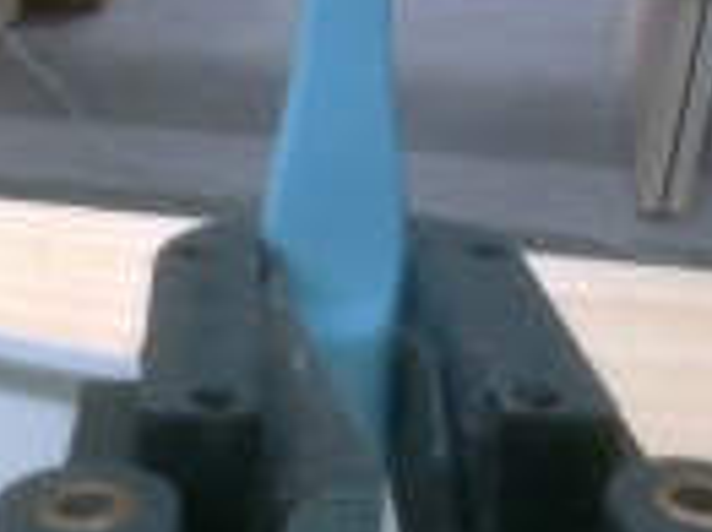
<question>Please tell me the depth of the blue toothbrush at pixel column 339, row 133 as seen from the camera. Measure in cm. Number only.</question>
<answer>9.5</answer>
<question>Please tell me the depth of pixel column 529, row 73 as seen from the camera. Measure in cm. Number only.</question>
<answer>206.2</answer>
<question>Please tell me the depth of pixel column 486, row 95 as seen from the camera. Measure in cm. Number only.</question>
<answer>199.5</answer>
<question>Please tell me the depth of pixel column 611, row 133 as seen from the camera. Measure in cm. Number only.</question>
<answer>190.5</answer>
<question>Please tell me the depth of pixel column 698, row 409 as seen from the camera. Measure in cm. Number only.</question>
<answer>36.7</answer>
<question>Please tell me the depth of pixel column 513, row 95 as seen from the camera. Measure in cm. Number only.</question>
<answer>199.8</answer>
